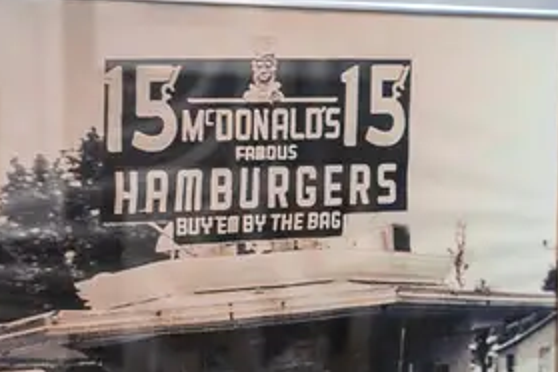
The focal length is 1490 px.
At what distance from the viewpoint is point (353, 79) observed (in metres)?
1.40

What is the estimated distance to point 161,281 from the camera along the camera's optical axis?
51.5 inches

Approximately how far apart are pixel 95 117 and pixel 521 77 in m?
0.48

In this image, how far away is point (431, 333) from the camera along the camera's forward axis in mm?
1471

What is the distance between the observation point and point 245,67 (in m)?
1.34

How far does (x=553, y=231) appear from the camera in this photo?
1.56 m

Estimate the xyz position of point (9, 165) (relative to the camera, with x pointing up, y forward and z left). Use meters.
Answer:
(0.02, 1.22, 0.22)

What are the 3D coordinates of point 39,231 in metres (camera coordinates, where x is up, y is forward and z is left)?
(-0.04, 1.24, 0.20)

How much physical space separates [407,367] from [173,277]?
279 mm

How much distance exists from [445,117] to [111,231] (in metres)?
0.38

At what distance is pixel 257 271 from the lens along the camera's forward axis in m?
1.36

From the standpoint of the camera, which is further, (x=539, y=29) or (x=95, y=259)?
(x=539, y=29)

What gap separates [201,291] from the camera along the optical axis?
4.37 feet

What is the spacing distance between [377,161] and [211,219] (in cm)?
19

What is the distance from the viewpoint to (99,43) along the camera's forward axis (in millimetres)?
1261

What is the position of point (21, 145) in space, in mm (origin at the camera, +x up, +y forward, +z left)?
(33, 1229, 211)

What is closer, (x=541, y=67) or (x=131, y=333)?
(x=131, y=333)

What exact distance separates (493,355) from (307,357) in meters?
0.23

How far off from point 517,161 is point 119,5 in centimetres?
48

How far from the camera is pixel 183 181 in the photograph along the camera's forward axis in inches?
51.7
